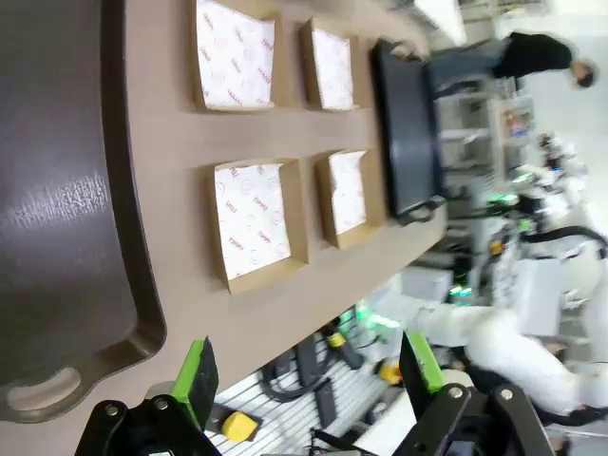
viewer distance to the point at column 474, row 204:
85.4 inches
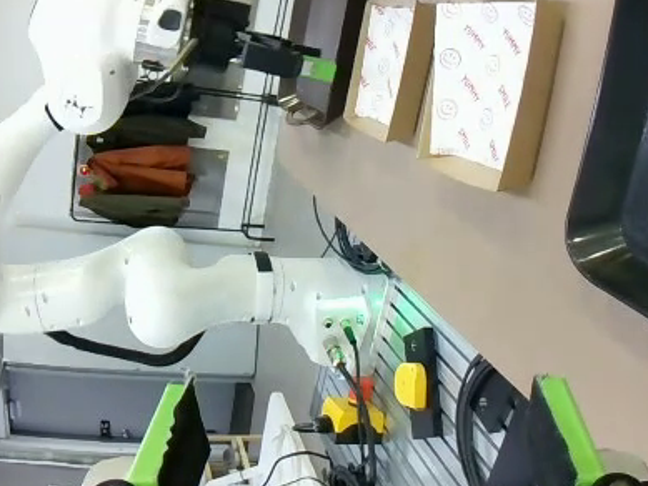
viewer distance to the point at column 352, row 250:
39.1 inches
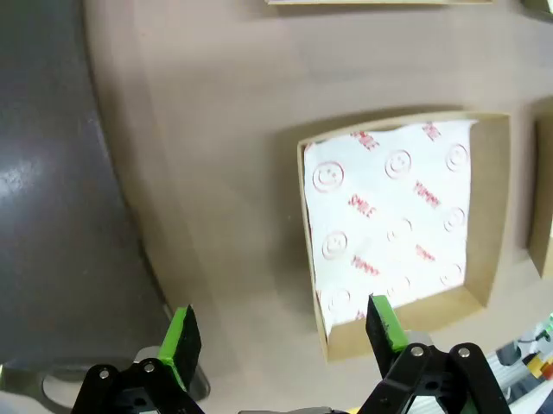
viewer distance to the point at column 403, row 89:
6.3 inches
